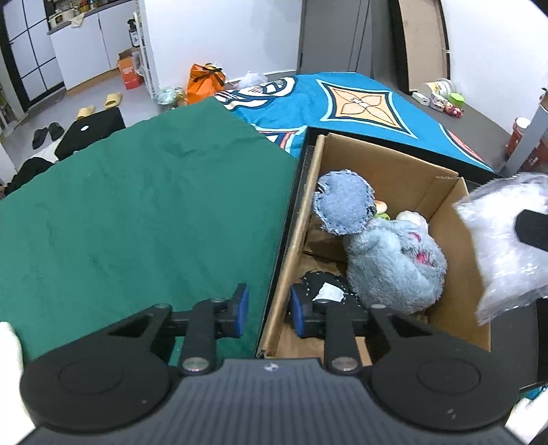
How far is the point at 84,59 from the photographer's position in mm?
1381

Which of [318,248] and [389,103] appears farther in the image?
[389,103]

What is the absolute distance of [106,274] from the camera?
237 mm

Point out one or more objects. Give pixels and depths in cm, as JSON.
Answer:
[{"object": "denim ear", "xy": [342, 202], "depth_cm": 18.9}, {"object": "brown cardboard box", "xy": [390, 164], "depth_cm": 21.2}, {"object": "grey-blue plush toy", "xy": [394, 263], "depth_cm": 17.1}, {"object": "green cloth", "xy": [137, 205], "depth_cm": 29.3}]

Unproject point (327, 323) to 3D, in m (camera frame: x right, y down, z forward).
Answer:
(0.020, 0.033, 0.082)

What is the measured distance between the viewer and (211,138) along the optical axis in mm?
369

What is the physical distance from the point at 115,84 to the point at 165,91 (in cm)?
99.7

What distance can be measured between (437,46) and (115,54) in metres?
2.322

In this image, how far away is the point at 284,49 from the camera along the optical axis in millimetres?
1259

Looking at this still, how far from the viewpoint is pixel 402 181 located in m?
0.220

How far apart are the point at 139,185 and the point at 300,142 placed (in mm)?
239

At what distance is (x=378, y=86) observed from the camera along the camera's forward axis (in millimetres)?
495

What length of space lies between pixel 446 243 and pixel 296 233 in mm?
161

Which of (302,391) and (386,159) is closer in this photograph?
(302,391)

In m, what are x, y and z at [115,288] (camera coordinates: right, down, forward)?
(-0.163, 0.064, 0.229)

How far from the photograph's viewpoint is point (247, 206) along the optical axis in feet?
0.963

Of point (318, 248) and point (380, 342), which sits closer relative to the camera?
point (380, 342)

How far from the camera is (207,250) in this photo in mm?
259
